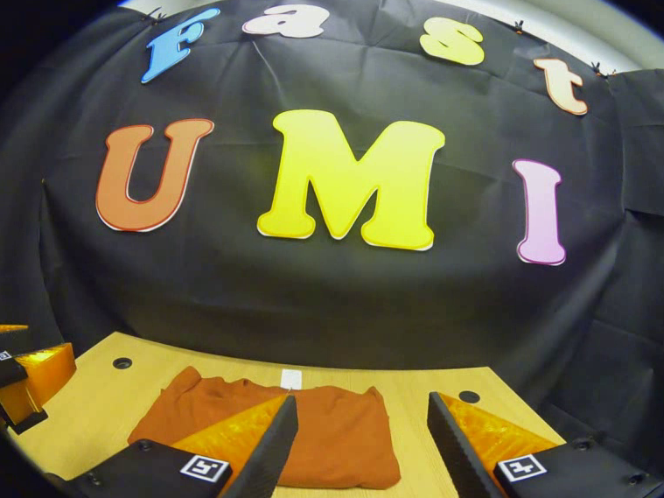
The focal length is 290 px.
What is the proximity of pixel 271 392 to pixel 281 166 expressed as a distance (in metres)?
0.53

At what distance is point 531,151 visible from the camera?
1.936 ft

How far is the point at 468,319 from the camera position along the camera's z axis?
0.63m

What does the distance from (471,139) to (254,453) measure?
735mm

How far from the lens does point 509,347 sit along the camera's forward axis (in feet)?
2.18

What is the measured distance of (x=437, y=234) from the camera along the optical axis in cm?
58.2

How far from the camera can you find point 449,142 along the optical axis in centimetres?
57.4

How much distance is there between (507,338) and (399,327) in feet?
1.15

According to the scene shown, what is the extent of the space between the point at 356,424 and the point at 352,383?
0.573ft

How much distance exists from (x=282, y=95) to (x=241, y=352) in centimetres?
69.4

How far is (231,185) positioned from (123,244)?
321mm

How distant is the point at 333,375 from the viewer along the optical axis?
0.62 meters

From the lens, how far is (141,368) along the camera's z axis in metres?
0.51

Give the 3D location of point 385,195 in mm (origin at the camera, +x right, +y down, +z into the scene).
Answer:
(107, -126, 565)

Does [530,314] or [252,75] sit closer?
[252,75]

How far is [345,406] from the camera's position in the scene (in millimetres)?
472

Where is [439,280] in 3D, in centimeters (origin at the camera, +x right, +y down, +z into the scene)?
(23.8, 7.7, 58.9)

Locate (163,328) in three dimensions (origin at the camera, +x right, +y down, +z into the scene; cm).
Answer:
(-45.4, 22.0, 62.3)

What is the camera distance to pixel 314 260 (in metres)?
0.57

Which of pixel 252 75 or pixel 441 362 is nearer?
pixel 252 75
